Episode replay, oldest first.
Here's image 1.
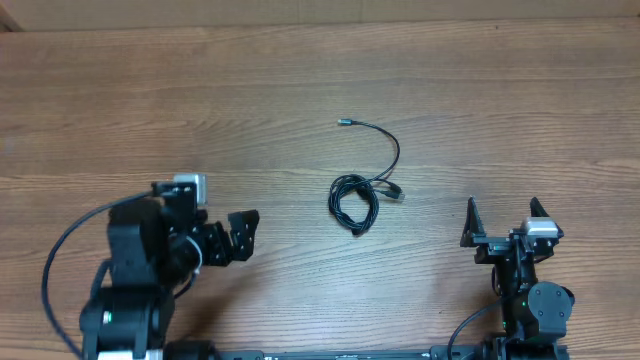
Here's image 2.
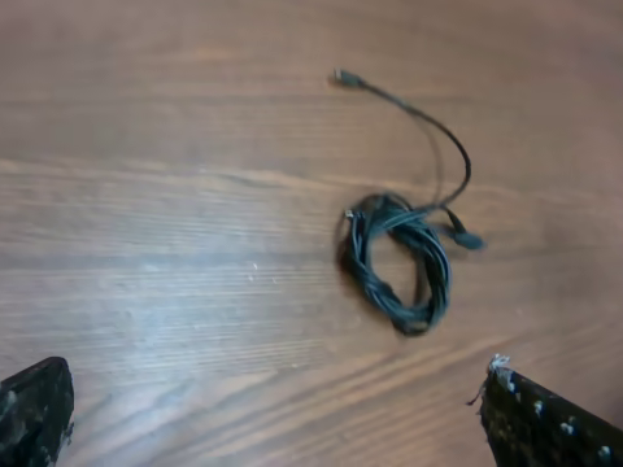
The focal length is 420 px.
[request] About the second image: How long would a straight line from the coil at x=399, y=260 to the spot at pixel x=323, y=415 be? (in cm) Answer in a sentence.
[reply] The estimated distance from the spot at pixel x=323, y=415 to the coil at x=399, y=260 is 15.5 cm.
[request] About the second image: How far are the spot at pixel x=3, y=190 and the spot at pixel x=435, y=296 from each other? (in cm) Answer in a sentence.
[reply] The 3D distance between the spot at pixel x=3, y=190 and the spot at pixel x=435, y=296 comes to 34.2 cm.
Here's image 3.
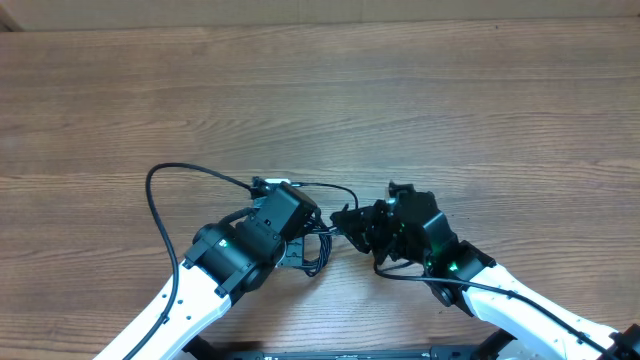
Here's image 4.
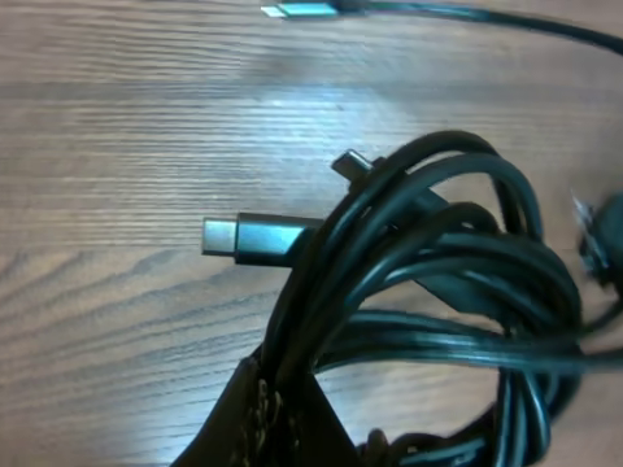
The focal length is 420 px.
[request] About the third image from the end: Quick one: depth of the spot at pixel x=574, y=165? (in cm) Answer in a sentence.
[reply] Relative to the camera, the spot at pixel x=574, y=165 sits at a depth of 58.4 cm.
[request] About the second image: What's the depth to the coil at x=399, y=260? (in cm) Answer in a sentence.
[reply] The camera's distance to the coil at x=399, y=260 comes out to 39.7 cm.
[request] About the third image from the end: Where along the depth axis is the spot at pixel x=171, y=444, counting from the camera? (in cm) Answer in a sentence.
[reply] In camera coordinates, the spot at pixel x=171, y=444 has a depth of 26.5 cm.
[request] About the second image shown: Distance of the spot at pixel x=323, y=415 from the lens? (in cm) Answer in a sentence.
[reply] Relative to the camera, the spot at pixel x=323, y=415 sits at a depth of 31.8 cm.
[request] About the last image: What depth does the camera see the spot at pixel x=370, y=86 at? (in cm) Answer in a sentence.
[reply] The distance from the camera to the spot at pixel x=370, y=86 is 23.8 cm.
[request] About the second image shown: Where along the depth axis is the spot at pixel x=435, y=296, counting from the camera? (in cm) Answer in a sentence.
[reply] The z-distance from the camera to the spot at pixel x=435, y=296 is 37.7 cm.
